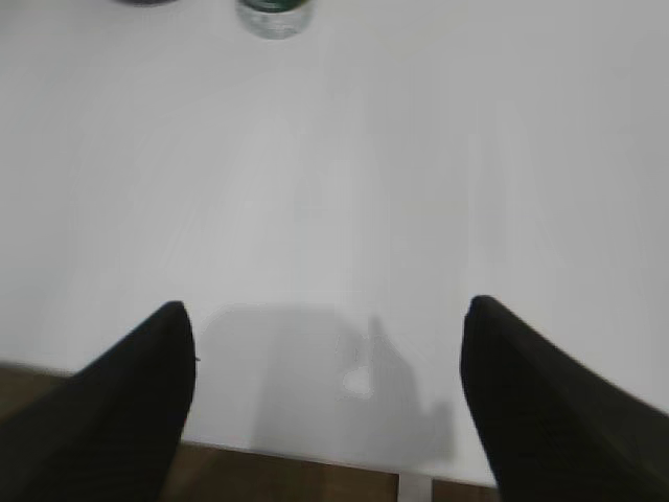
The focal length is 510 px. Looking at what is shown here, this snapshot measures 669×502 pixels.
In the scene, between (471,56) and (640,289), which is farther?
(471,56)

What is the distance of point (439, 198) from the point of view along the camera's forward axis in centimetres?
32.2

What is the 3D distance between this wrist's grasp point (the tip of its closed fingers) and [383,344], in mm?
163

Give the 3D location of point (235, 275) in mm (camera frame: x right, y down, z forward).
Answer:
(-58, 25, 292)

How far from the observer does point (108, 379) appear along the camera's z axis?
0.280ft

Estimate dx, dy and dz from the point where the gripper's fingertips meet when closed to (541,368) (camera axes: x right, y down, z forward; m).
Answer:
(0.035, -0.003, -0.035)

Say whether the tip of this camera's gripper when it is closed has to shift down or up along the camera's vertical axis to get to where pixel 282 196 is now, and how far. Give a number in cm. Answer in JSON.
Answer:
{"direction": "up", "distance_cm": 4.8}

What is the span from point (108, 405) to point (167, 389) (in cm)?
2.4

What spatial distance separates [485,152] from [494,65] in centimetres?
8.1

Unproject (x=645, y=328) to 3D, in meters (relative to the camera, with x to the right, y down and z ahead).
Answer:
(0.173, 0.054, 0.289)

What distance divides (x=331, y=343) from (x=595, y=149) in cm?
22.1

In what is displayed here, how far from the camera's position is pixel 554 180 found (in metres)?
0.332

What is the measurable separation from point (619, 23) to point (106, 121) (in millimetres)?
388

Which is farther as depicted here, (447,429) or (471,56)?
(471,56)

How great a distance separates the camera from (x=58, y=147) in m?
0.327

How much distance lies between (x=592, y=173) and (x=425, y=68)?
0.134 meters

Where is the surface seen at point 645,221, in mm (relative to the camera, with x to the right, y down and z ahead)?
(192, -7, 322)

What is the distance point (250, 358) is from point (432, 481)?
108mm

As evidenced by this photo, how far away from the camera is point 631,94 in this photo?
369 millimetres

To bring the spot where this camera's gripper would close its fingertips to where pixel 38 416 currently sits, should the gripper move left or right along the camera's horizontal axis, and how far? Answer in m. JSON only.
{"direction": "left", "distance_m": 0.042}

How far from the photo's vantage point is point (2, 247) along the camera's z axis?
294mm

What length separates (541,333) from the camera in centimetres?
28.5

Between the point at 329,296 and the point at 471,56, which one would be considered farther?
the point at 471,56

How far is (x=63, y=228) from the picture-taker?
0.301 meters

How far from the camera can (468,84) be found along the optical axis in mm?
368
